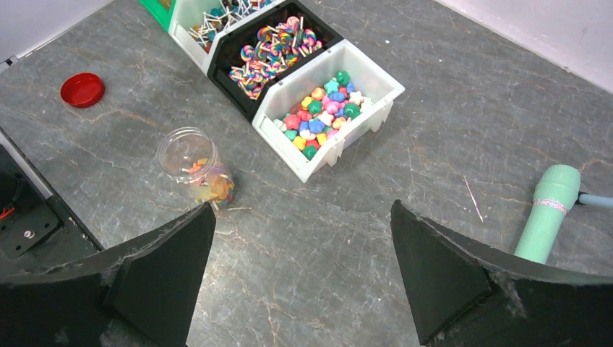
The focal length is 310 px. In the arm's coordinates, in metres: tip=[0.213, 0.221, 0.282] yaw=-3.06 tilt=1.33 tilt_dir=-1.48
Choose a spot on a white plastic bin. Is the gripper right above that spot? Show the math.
White plastic bin: at (343, 57)
Spot straight below the gripper: (305, 279)
Error right in the image ≈ 0.056 m
Error up in the image ≈ 0.308 m
Image right, in the arm's axes = (cos(yaw), sin(yaw)) = (cos(-3.06), sin(-3.06)) = (-0.997, -0.082)
Image up, in the arm's axes = (-sin(yaw), cos(yaw)) = (0.082, -0.997)
Move = error right × image right + error up × image up = 0.056 × (-0.997, -0.082) + 0.308 × (0.082, -0.997) = (-0.031, -0.312) m
New position = tip + move = (0.213, 0.221) + (-0.031, -0.312) = (0.182, -0.091) m
Distance to move = √((-0.031)² + (-0.312)²) = 0.314 m
Lined up (within 0.02 m)? 0.314 ≥ 0.02, so no
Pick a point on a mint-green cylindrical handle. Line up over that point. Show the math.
Mint-green cylindrical handle: at (556, 191)
Spot straight below the gripper: (305, 279)
Error right in the image ≈ 0.324 m
Error up in the image ≈ 0.103 m
Image right, in the arm's axes = (cos(yaw), sin(yaw)) = (cos(-3.06), sin(-3.06)) = (-0.997, -0.082)
Image up, in the arm's axes = (-sin(yaw), cos(yaw)) = (0.082, -0.997)
Move = error right × image right + error up × image up = 0.324 × (-0.997, -0.082) + 0.103 × (0.082, -0.997) = (-0.315, -0.129) m
New position = tip + move = (0.213, 0.221) + (-0.315, -0.129) = (-0.102, 0.092) m
Distance to move = √((-0.315)² + (-0.129)²) = 0.340 m
Already lined up (within 0.02 m)? 0.340 ≥ 0.02, so no
